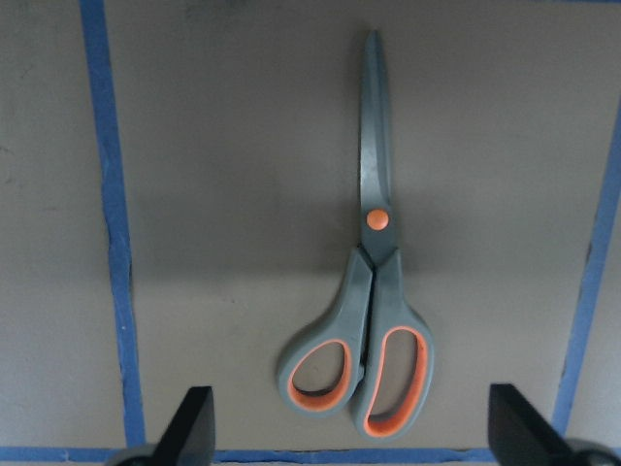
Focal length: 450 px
**Question:** What's the grasp width for the blade at 380,243, in centimeters?
**Answer:** 1.4

**Question:** Can you measure the blade at 380,243 to the scissors at 372,311, in centimeters?
**Answer:** 3.6

**Question:** What's the depth to the scissors at 372,311, in centimeters?
**Answer:** 22.5

